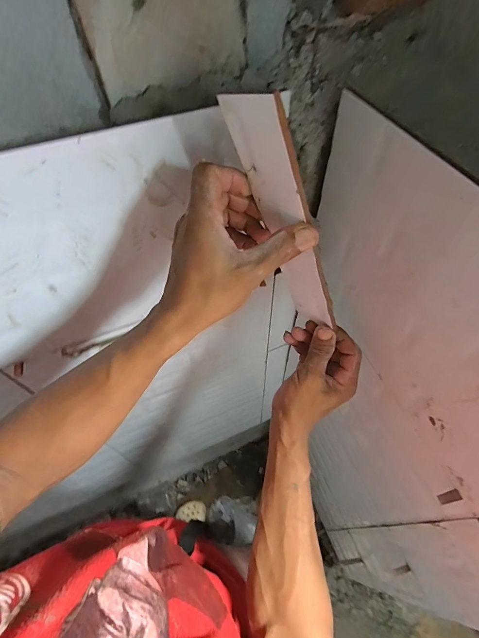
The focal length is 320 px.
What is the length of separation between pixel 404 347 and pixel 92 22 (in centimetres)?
40.4

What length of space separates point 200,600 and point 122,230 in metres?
0.398

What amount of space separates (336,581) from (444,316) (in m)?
1.238

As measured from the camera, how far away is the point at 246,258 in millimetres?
255

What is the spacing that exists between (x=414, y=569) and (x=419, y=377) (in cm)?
36.3

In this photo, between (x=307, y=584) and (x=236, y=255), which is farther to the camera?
(x=307, y=584)

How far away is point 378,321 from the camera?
1.220 feet

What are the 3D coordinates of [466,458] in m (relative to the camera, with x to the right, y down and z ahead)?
(0.215, 0.132, 0.306)

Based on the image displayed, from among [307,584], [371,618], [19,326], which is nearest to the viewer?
[307,584]

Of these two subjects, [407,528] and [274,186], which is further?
[407,528]

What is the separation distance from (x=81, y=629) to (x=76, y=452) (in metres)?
0.127

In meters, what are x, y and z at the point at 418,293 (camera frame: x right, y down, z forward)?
(0.165, -0.024, 0.298)

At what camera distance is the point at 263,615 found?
12.99 inches

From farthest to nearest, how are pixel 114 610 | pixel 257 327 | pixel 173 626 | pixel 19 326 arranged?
pixel 257 327
pixel 19 326
pixel 173 626
pixel 114 610

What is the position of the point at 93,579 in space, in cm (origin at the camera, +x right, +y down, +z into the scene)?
(-11.1, 19.6, 24.4)

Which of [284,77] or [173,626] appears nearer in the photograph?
[173,626]

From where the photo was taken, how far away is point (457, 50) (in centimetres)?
29.9

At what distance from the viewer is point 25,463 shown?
27.0cm

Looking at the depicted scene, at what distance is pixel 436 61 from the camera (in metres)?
0.317

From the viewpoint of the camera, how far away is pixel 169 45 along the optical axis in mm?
283

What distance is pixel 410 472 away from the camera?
414 mm

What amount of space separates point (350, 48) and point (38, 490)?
0.533 metres

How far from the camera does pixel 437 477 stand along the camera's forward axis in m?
0.362
